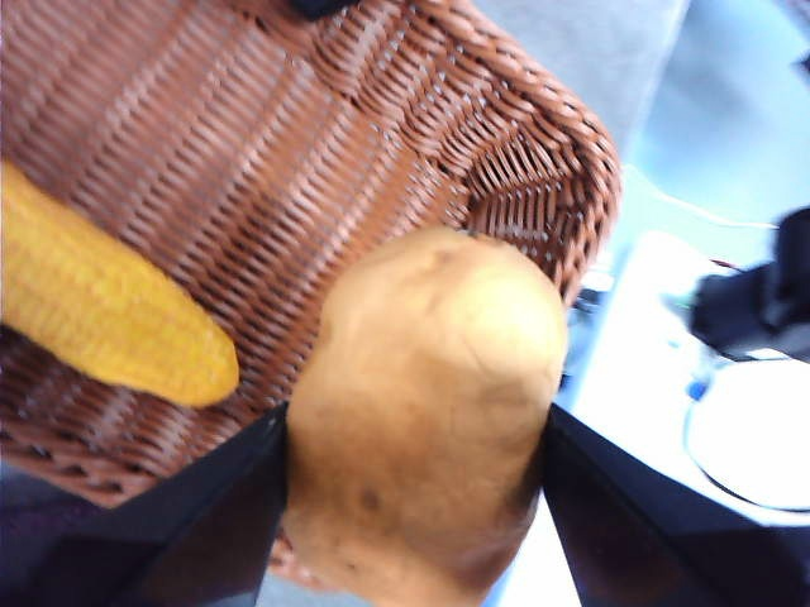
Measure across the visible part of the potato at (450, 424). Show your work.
True span ≈ 5.1 cm
Edge pixels: (293, 394), (538, 441)
Span in the image = √((538 - 293)² + (441 - 394)²) = 249 px
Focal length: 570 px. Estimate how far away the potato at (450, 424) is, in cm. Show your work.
Depth = focal length · true span / span in the image = 570 · 5.1 / 249 = 11.7 cm
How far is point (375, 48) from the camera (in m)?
0.269
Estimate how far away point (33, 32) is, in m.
0.235
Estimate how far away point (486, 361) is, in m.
0.104
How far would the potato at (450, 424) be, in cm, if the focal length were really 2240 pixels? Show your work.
Depth = focal length · true span / span in the image = 2240 · 5.1 / 249 = 45.9 cm
